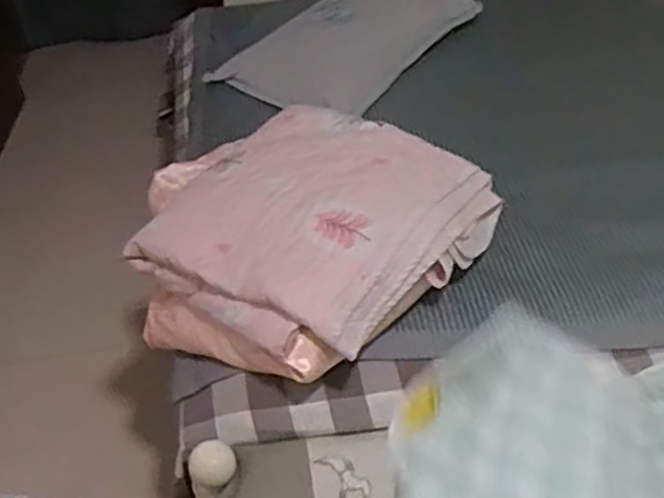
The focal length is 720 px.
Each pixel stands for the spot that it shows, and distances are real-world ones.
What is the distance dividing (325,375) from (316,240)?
0.212 m

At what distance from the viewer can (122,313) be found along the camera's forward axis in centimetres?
177.7

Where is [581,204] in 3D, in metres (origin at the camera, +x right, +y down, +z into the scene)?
(0.506, -0.092, 1.487)

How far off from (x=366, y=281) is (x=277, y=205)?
22.5 centimetres

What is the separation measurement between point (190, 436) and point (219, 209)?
15.07 inches

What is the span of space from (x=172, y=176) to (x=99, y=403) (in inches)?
27.83

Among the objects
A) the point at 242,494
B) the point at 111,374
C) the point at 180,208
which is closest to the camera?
the point at 242,494

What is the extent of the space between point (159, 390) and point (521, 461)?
1.167m

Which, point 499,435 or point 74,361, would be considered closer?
point 499,435

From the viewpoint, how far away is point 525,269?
128.5 cm

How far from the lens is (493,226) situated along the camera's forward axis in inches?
52.58

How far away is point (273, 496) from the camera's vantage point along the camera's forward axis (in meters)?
1.035

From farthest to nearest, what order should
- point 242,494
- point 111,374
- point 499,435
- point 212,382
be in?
point 111,374 → point 212,382 → point 242,494 → point 499,435

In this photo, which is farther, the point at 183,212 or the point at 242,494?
the point at 183,212

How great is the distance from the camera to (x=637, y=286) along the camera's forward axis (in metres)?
1.283

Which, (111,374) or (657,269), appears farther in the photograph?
(111,374)

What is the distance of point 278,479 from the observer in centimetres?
105.1

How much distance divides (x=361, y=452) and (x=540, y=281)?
0.449 m

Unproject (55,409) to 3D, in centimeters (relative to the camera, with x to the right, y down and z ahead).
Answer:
(-69.9, 40.6, 180.2)

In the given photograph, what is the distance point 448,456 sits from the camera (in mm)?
718

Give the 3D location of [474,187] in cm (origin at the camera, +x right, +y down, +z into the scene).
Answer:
(25.4, -11.1, 130.1)

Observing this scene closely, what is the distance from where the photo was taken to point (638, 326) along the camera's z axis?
4.003 feet

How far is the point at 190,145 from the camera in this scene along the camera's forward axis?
1893 mm
